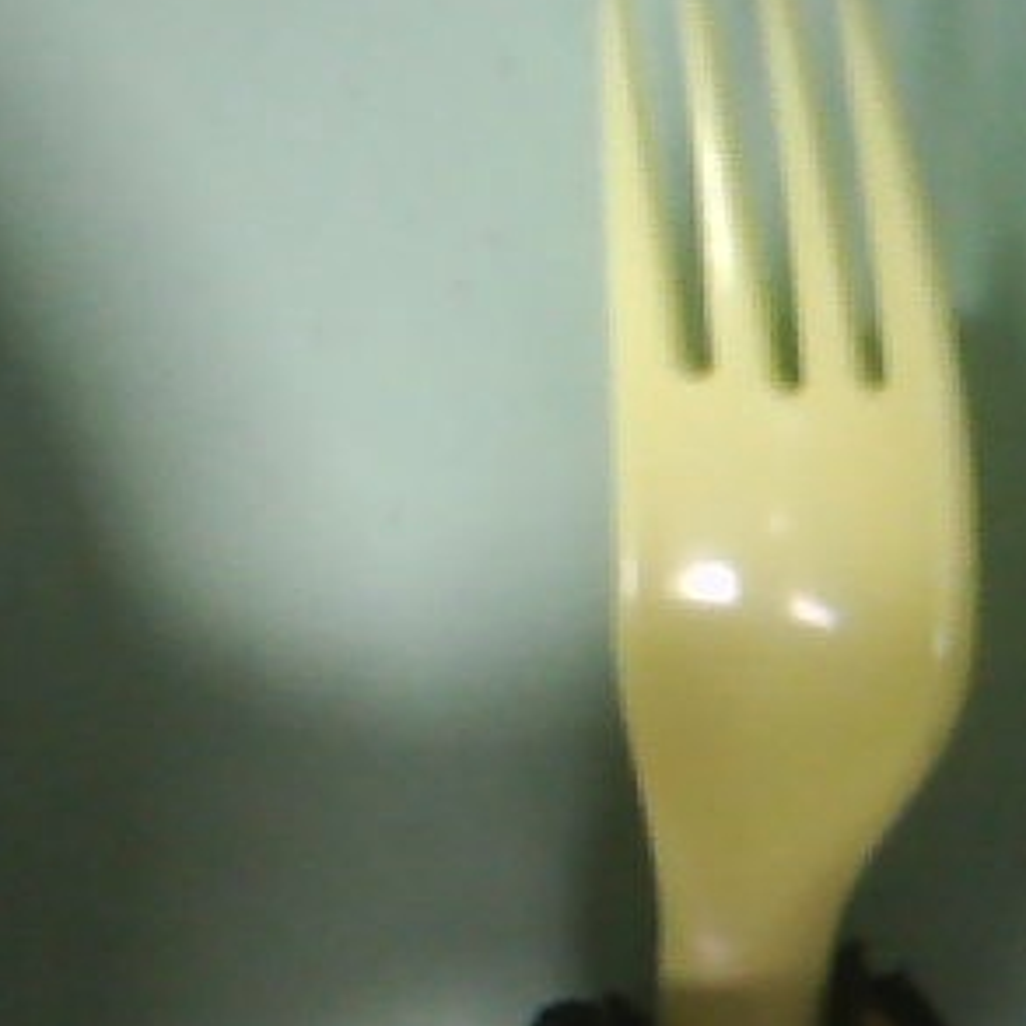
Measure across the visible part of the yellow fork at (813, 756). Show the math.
Actual span ~ 1.9 cm
Endpoints: (633, 756), (934, 756)
Apparent span = 934 - 633 = 301 px
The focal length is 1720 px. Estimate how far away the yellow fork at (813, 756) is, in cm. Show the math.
Distance = focal length * actual span / apparent span = 1720 * 1.9 / 301 = 10.9 cm
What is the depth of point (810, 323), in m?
0.11
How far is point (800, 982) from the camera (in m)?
0.11
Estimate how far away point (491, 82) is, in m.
0.12
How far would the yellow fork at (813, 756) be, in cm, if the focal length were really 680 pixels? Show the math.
Distance = focal length * actual span / apparent span = 680 * 1.9 / 301 = 4.3 cm
